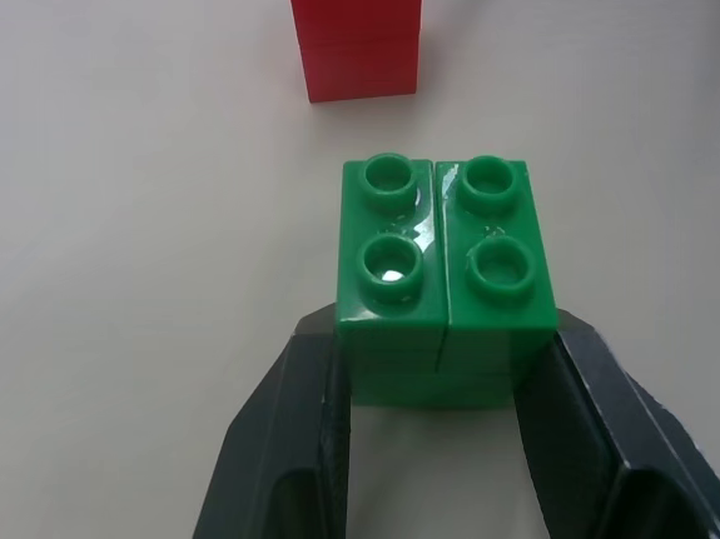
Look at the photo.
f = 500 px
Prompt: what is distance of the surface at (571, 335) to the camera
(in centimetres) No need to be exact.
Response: The estimated depth of the surface at (571, 335) from the camera is 7 centimetres.

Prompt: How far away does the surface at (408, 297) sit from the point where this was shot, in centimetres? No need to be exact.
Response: The camera sees the surface at (408, 297) at a depth of 7 centimetres.

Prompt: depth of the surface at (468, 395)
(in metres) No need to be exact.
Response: In this image, the depth of the surface at (468, 395) is roughly 0.09 metres.

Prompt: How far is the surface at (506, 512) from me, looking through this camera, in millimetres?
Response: The camera is separated from the surface at (506, 512) by 86 millimetres.

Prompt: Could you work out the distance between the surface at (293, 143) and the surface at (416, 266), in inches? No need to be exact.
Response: The direct distance between the surface at (293, 143) and the surface at (416, 266) works out to 3 inches.

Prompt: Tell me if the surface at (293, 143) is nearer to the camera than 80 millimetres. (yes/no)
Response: no

